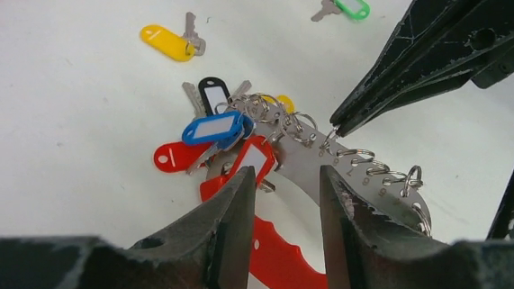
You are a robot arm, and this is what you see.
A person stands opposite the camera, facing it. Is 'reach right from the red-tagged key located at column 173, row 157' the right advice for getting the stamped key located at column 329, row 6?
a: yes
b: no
b
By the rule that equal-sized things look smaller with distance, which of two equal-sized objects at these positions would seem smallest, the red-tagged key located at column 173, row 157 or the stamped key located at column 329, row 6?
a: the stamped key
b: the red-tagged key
a
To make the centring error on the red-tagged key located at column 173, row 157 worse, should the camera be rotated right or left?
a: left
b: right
b
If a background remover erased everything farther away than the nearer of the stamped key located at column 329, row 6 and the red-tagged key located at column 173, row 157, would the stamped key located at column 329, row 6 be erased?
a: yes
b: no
a
